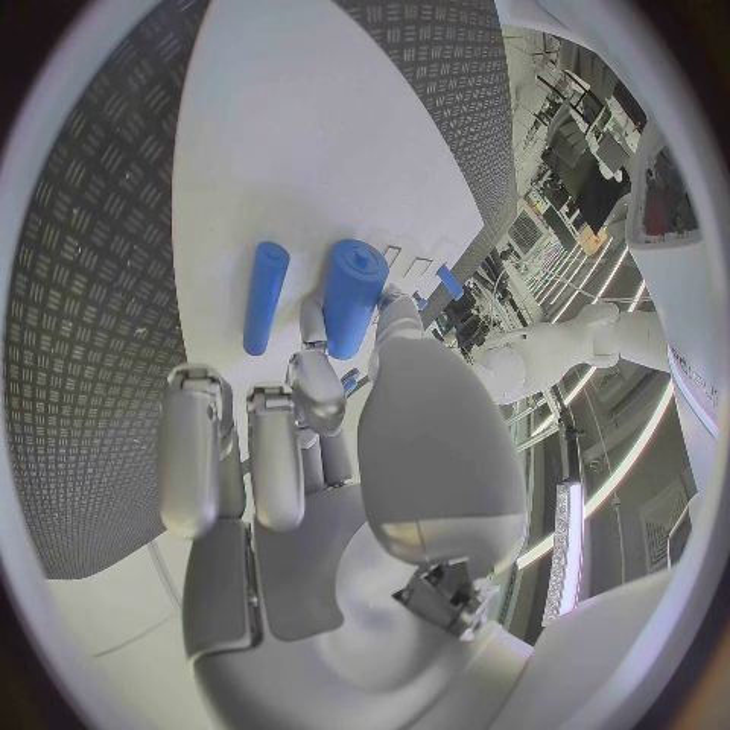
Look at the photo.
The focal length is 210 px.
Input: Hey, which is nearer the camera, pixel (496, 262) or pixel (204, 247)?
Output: pixel (204, 247)
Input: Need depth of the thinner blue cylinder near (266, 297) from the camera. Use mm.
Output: 78
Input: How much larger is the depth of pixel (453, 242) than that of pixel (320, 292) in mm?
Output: 105
